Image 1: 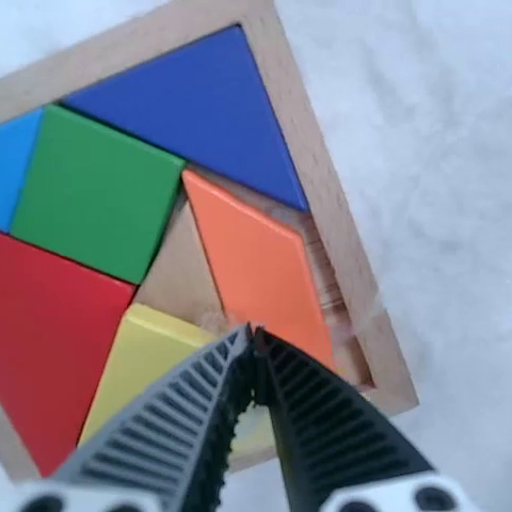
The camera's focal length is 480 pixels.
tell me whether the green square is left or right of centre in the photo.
Left.
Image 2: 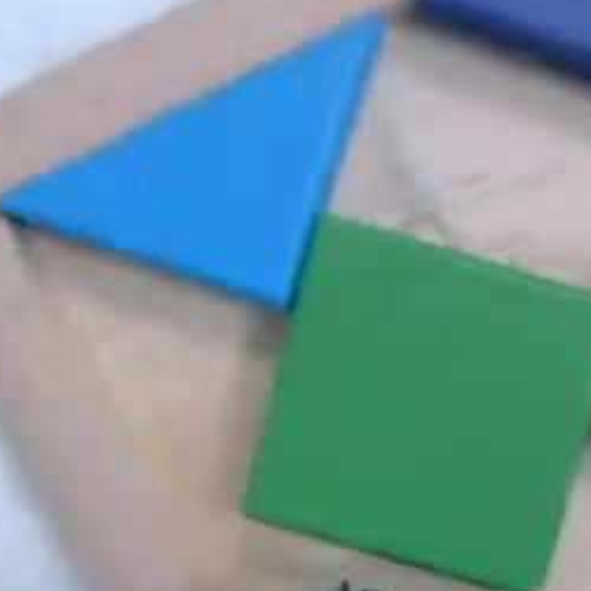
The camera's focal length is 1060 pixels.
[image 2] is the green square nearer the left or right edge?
Right.
